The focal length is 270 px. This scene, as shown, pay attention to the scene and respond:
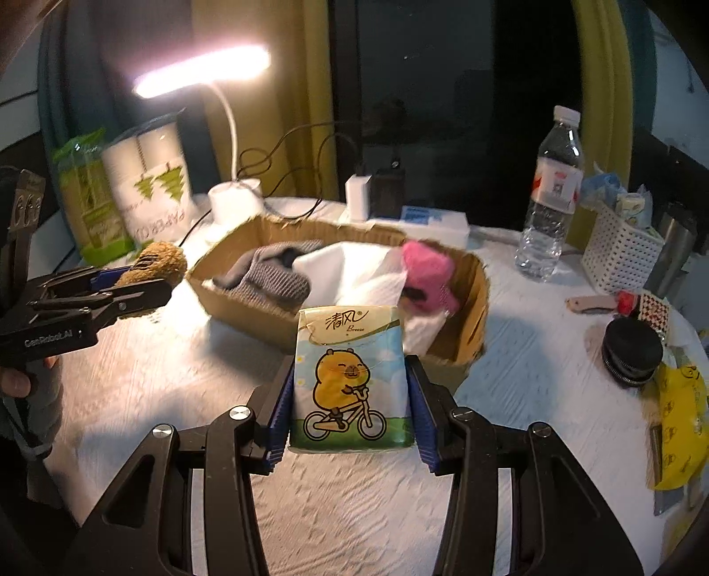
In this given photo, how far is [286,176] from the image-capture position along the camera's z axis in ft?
1.886

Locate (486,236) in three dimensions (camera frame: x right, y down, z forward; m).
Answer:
(0.210, -0.083, 0.380)

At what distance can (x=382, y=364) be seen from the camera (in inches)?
4.00

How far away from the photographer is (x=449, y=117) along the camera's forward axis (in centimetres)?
62.2

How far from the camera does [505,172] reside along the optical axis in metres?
0.687

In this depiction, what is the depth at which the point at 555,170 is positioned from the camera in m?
0.214

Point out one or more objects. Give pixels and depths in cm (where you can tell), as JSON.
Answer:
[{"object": "tissue pack", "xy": [350, 377], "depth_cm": 9.9}, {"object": "water bottle", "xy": [553, 195]}, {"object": "white basket", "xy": [620, 253]}, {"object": "yellow bag", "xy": [677, 434]}, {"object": "pink plush", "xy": [425, 270], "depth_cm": 21.6}, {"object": "black disc", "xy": [631, 350]}]

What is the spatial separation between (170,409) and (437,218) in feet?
1.335

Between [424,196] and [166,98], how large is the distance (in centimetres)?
77.7

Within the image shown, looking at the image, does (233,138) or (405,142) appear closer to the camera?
(233,138)

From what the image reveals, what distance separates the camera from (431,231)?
359mm

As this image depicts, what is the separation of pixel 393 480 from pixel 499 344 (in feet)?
0.530

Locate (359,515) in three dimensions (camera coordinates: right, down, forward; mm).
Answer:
(6, 148, 134)

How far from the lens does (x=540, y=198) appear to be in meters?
0.244

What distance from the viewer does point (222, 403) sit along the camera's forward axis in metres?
0.200

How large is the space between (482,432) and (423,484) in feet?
0.407

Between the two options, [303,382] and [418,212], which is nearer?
[303,382]

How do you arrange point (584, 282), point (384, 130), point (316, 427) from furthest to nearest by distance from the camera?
point (384, 130)
point (584, 282)
point (316, 427)
